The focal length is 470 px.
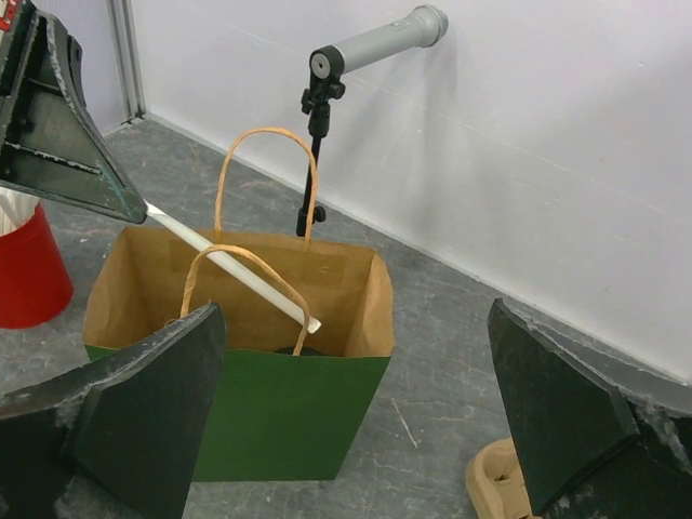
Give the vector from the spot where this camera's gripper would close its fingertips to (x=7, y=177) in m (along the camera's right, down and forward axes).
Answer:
(-0.196, -0.064, 0.121)

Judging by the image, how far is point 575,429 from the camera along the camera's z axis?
89 millimetres

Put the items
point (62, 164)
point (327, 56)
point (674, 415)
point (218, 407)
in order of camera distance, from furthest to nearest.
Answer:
1. point (327, 56)
2. point (218, 407)
3. point (62, 164)
4. point (674, 415)

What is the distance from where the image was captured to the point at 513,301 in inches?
31.01

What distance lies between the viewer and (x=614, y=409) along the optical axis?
7.5 cm

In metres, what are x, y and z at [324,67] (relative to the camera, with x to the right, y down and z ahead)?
(-0.021, -0.190, 0.463)

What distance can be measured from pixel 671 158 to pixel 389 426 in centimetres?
49.8

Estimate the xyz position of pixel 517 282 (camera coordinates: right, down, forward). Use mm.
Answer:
(296, 40, 796)

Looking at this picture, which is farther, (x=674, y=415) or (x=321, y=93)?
(x=321, y=93)

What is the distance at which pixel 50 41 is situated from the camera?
0.867ft

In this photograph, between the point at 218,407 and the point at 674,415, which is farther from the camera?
the point at 218,407

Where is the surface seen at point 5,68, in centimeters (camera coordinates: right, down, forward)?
(-18.0, -10.1, 25.2)

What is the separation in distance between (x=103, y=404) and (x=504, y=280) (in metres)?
0.788

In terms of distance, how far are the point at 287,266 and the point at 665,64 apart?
502 mm

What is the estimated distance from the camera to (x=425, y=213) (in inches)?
31.97

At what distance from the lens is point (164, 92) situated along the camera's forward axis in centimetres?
95.6

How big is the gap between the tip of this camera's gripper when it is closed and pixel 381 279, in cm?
24.8

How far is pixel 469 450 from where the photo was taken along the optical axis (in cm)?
58.3

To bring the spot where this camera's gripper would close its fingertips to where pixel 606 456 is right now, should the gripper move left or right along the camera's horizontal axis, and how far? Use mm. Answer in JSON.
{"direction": "right", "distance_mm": 41}

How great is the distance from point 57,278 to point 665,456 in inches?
26.73

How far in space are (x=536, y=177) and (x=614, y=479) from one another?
26.40 inches

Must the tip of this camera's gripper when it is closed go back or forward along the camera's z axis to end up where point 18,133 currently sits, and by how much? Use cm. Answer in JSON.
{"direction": "forward", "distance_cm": 12.2}

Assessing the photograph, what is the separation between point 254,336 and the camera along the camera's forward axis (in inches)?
19.24

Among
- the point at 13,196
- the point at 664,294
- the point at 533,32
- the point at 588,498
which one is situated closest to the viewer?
the point at 588,498

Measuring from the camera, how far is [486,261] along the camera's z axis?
2.640ft

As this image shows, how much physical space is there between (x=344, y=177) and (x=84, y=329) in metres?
0.601

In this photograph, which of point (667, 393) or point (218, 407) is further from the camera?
point (218, 407)
